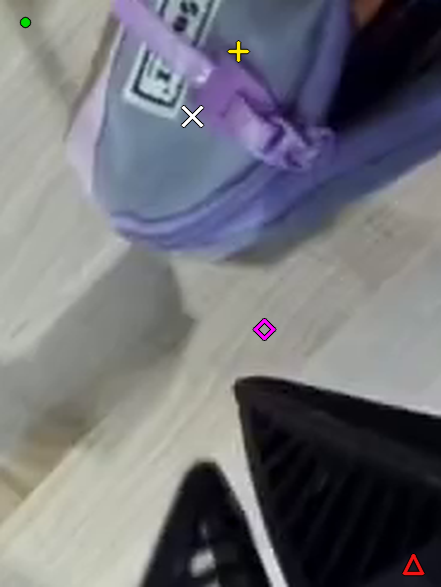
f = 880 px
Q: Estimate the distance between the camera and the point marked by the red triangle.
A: 0.127 m
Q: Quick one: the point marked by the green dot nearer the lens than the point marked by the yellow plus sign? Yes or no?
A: No
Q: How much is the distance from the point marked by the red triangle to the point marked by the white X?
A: 0.139 m
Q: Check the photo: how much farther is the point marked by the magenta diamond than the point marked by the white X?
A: 0.102 m
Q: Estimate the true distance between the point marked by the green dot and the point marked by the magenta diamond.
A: 0.141 m
